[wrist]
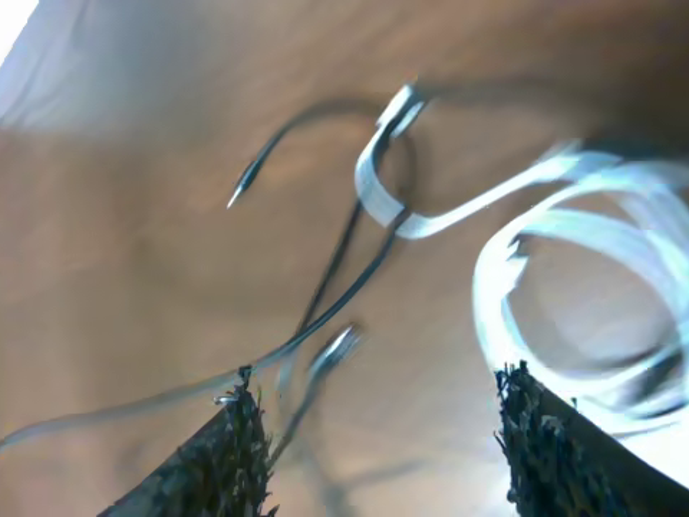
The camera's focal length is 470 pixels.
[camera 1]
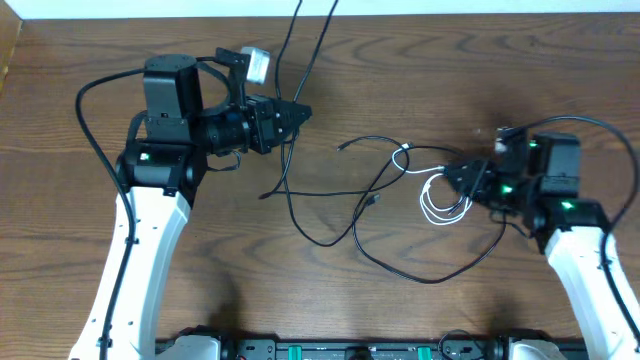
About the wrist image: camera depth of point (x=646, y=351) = 6.9 inches
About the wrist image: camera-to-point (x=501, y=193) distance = 8.3 inches
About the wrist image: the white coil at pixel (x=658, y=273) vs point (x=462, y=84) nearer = The white coil at pixel (x=658, y=273)
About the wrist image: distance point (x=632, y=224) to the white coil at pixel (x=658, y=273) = 0.8 inches
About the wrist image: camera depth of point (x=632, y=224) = 6.9 inches
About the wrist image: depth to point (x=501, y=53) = 8.1 inches
